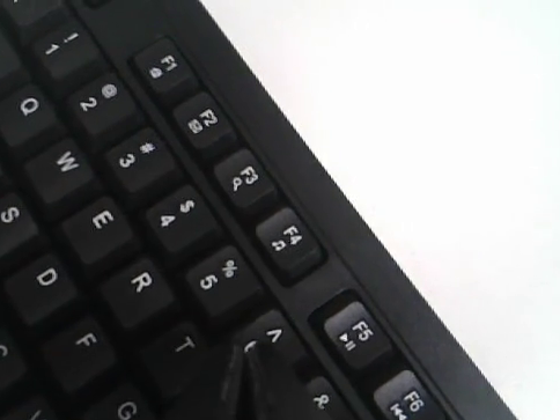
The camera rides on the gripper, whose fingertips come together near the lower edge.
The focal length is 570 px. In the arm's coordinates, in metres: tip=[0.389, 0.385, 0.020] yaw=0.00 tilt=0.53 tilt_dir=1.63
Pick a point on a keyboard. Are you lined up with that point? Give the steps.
Keyboard: pixel (100, 207)
Going straight down, the gripper lands at: (243, 409)
Error right in the image ≈ -0.037 m
Error up in the image ≈ 0.049 m
Image right, in the arm's axes = (cos(yaw), sin(yaw)) = (cos(0.00), sin(0.00)) = (1.000, 0.000)
Image up, in the arm's axes = (-sin(yaw), cos(yaw)) = (0.000, 1.000)
Move = error right × image right + error up × image up = -0.037 × (1.000, 0.000) + 0.049 × (0.000, 1.000) = (-0.037, 0.049) m
Goal = tip + move = (0.389, 0.385) + (-0.037, 0.049) = (0.352, 0.434) m
Length of the move = √((-0.037)² + 0.049²) = 0.061 m
Lined up (within 0.02 m)? 0.061 ≥ 0.02, so no
